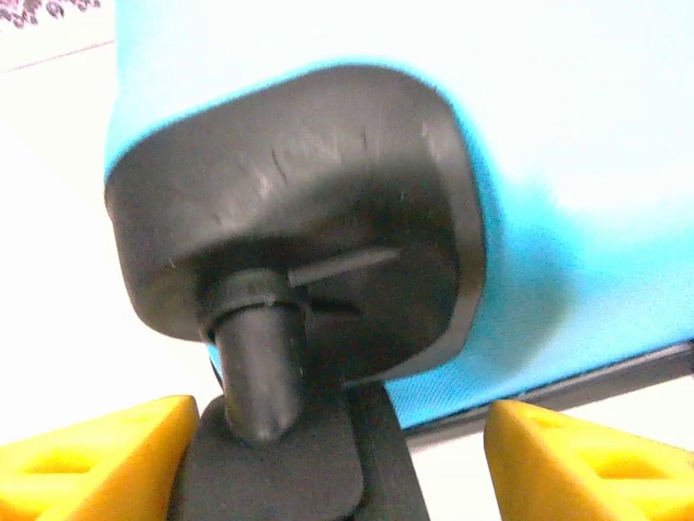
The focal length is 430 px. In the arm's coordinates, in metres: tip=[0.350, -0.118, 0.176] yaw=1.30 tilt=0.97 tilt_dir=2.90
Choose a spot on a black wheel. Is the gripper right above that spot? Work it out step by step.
Black wheel: pixel (275, 433)
Spot straight below the gripper: (343, 419)
Gap right in the picture ≈ -0.011 m
Gap up in the picture ≈ -0.006 m
Picture right, in the arm's axes = (cos(yaw), sin(yaw)) = (cos(1.30), sin(1.30)) = (0.267, 0.964)
Picture up, in the arm's axes = (-sin(yaw), cos(yaw)) = (-0.964, 0.267)
Move = gap right × picture right + gap up × picture up = -0.011 × (0.267, 0.964) + (-0.006) × (-0.964, 0.267) = (0.003, -0.012) m
Goal = tip + move = (0.350, -0.118) + (0.003, -0.012) = (0.353, -0.130) m
Length of the move = √(0.003² + (-0.012)²) = 0.012 m
Lined up (within 0.02 m)? 0.012 < 0.02, so yes
